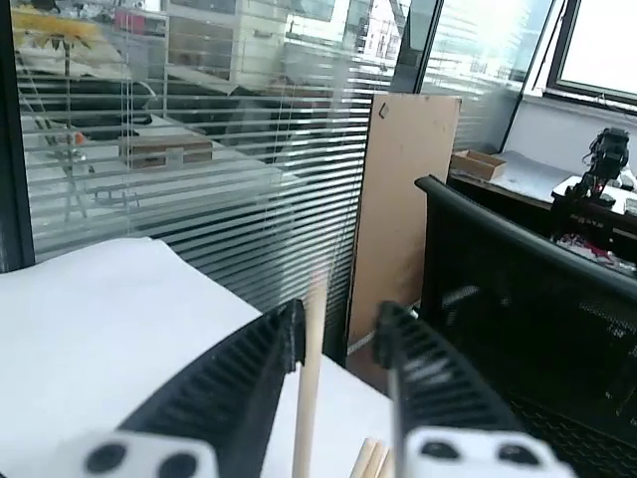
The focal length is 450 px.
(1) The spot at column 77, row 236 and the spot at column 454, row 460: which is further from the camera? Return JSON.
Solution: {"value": "spot at column 77, row 236"}
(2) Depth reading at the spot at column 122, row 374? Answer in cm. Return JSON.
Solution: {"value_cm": 44.6}
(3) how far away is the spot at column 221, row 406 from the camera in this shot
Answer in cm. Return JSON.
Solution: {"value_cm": 9.0}
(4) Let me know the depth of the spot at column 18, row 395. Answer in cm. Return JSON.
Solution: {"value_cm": 40.1}
